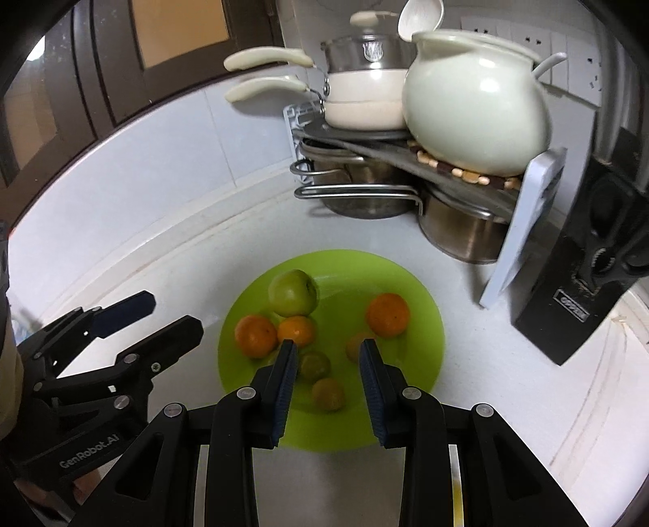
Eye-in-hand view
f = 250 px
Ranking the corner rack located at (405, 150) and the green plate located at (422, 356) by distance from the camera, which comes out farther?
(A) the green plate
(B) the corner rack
(B)
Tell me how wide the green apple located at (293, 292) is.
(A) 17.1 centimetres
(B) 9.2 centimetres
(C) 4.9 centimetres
(C)
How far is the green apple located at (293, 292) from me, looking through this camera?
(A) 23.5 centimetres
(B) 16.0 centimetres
(A)
